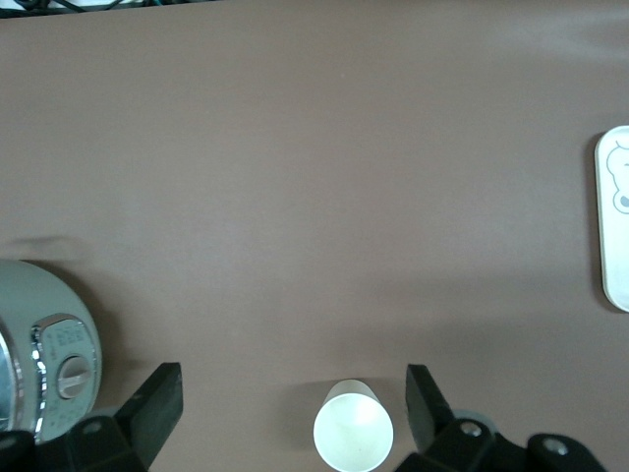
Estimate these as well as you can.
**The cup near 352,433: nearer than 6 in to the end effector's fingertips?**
No

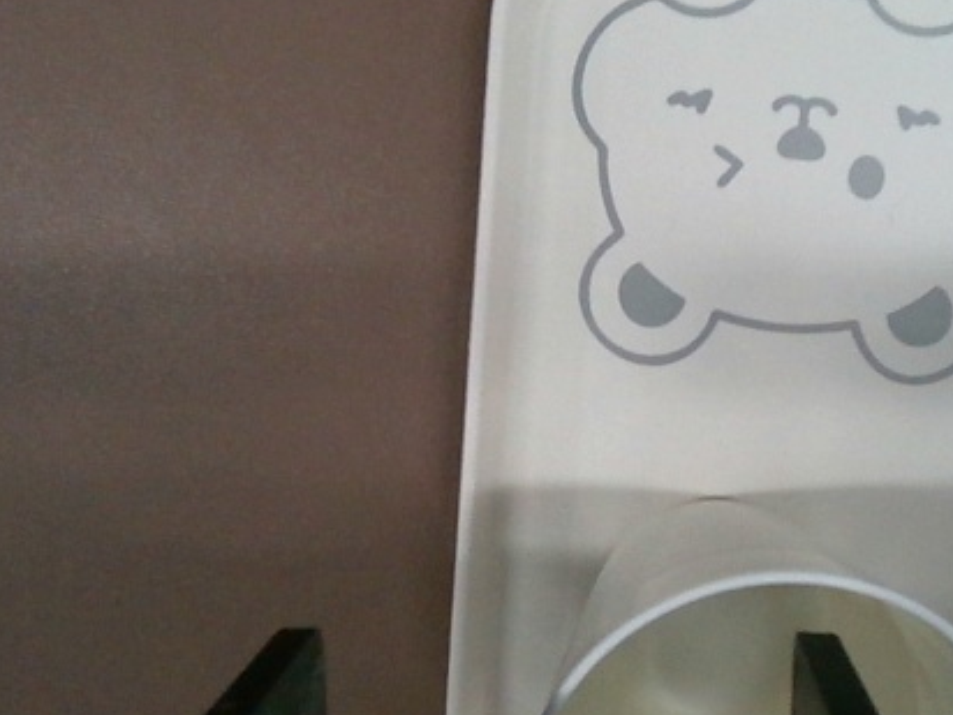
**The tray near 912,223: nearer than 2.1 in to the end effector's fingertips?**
No

